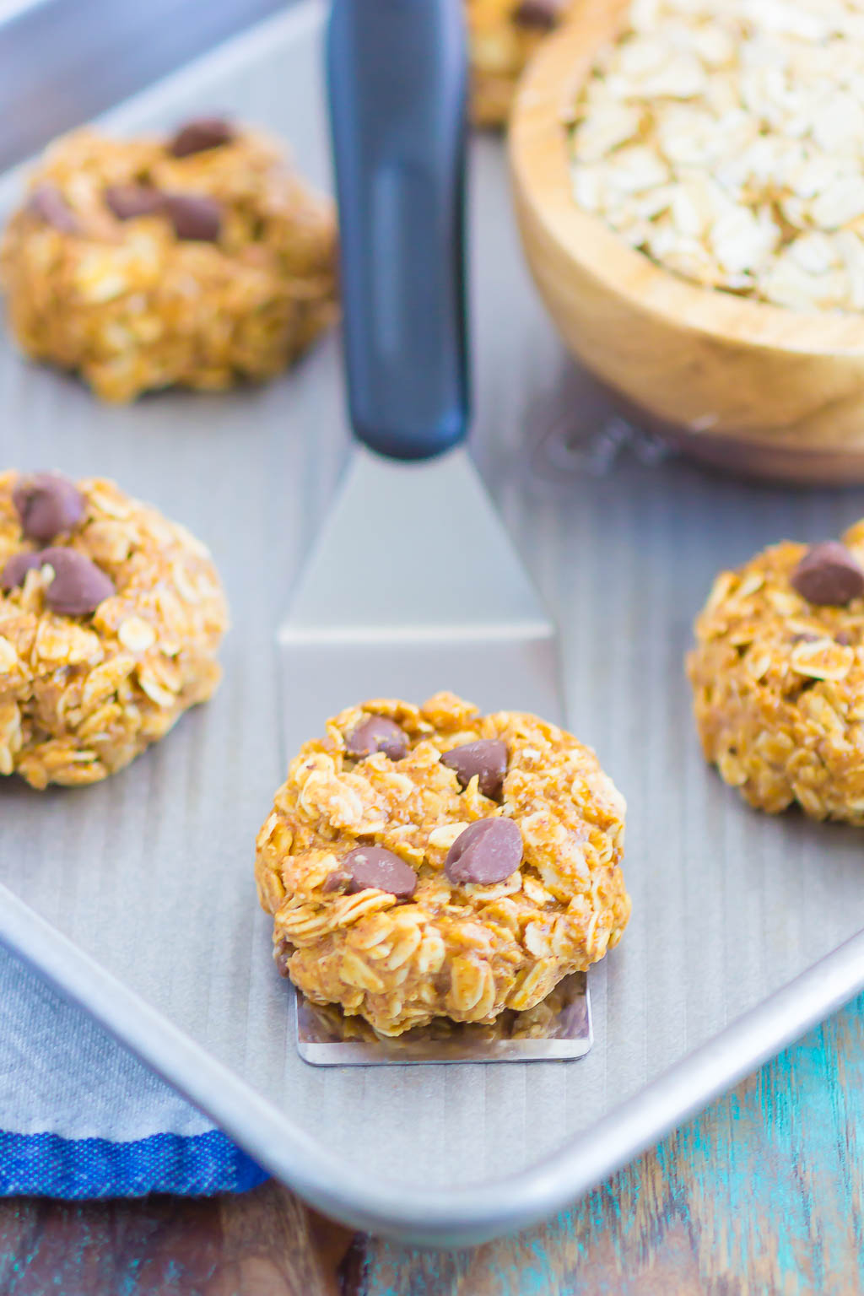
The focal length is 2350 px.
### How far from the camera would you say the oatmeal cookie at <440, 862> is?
Approx. 385 millimeters

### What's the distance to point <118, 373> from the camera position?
Approx. 492 millimeters

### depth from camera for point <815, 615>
Approx. 419 millimeters

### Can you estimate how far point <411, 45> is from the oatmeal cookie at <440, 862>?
Approx. 147 millimeters

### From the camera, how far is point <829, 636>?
Approx. 411 millimeters

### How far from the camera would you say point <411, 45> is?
Approx. 421 millimeters

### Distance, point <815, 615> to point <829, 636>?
Approx. 9 millimeters

